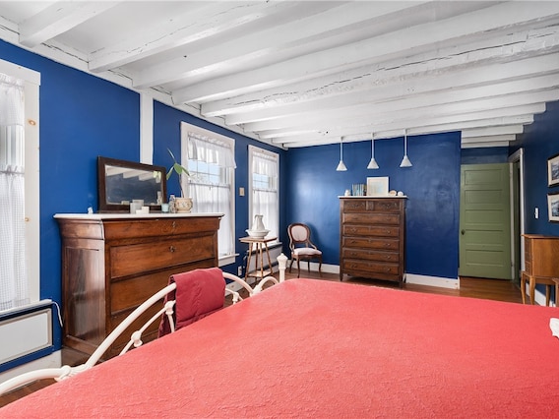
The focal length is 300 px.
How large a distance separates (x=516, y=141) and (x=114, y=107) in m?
5.96

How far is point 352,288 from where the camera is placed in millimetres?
1977

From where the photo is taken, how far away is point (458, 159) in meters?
4.84

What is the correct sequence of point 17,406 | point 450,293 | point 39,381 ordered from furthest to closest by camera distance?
point 450,293 → point 39,381 → point 17,406

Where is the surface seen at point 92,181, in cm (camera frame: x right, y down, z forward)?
(-165, -25, 264)

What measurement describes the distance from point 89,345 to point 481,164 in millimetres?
6419

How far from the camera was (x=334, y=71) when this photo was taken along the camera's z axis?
2669 millimetres

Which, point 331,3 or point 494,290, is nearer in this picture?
point 331,3

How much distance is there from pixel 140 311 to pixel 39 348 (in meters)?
1.65

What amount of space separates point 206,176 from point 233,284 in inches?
63.0

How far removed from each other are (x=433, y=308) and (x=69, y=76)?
315cm

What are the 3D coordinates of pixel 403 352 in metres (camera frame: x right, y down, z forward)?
(0.46, 0.54, 1.14)

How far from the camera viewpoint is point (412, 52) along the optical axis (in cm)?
239

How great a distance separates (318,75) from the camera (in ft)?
9.11

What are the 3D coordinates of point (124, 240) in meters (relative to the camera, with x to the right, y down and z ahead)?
(-1.18, 0.24, 2.27)

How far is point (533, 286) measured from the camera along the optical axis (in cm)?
332

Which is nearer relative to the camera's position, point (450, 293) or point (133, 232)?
point (133, 232)

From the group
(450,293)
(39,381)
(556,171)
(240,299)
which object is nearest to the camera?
(240,299)

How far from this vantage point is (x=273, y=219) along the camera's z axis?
5769mm

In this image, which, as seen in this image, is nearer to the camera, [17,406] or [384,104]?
[17,406]

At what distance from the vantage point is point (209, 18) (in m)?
2.00

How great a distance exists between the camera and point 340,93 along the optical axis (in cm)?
317

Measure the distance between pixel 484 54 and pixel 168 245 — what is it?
9.99ft
